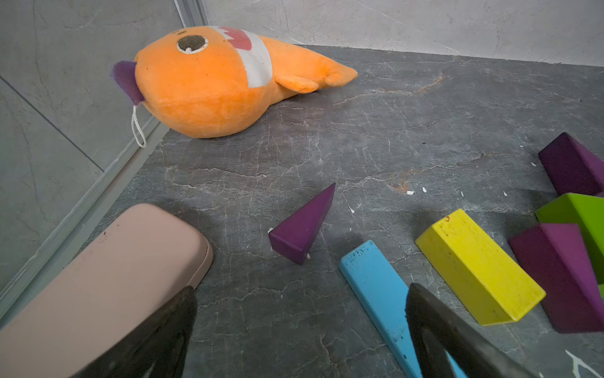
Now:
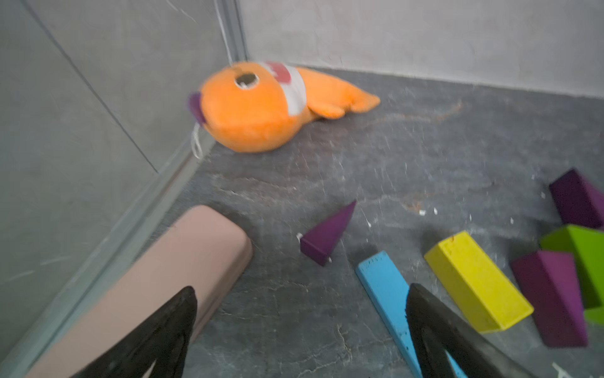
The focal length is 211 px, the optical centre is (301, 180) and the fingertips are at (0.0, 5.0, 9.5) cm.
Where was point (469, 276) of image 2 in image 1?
[470, 260]
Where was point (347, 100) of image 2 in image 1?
[320, 72]
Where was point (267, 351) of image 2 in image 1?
out of view
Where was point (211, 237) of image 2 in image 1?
[155, 242]
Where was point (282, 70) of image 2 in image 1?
[239, 35]
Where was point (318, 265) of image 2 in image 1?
[294, 264]
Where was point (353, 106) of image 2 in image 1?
[327, 78]
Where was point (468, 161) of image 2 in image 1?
[454, 134]
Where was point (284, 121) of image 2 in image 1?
[243, 94]
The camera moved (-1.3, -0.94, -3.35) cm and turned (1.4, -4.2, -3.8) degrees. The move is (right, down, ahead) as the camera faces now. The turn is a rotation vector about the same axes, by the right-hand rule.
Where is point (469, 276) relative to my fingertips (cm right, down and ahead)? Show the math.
Match in image 1: (470, 260)
Lens distortion: small
Corrected for the turn = (470, 260) rotated by (-1.4, 4.2, 3.8) degrees = (493, 284)
Parallax in x = 493 - 469 = 24 px
Pixels from centre = 493 - 301 = 192 px
Depth = (focal length * move right - pixels from centre * move ahead) / parallax = (211 * (-1.3) - 192 * (-3.35)) / 24 = (-274.3 - (-643.2)) / 24 = 368.9 / 24 = 15.4 cm
Right of the camera: about 12.3 cm
Down from the camera: about 6.6 cm
From the fingertips = (right, down, depth) - fingertips = (12.3, 6.6, 15.4) - (0.0, 5.0, 9.5) = (12.3, 1.6, 5.9) cm
Between the fingers? no
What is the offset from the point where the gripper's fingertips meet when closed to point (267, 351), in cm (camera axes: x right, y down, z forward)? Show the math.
Match in image 1: out of view, so can't triangulate
Depth: about 15.5 cm
Right of the camera: about -2.5 cm
Down from the camera: about 11.7 cm
From the fingertips = (right, down, depth) - fingertips = (-2.5, 11.7, 15.5) - (0.0, 5.0, 9.5) = (-2.5, 6.7, 6.0) cm
Between the fingers? no
